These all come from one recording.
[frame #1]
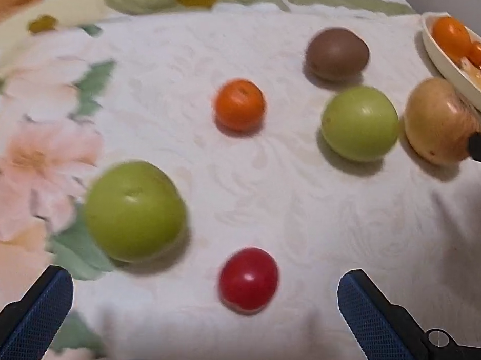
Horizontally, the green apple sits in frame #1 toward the left.
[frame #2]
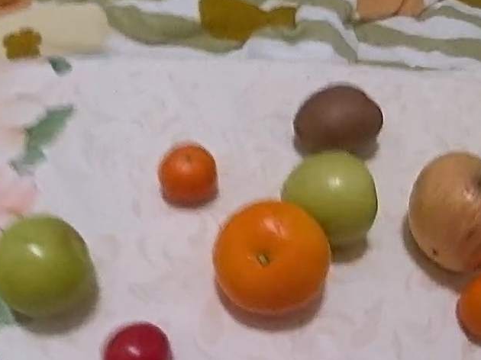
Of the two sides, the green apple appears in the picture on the right.
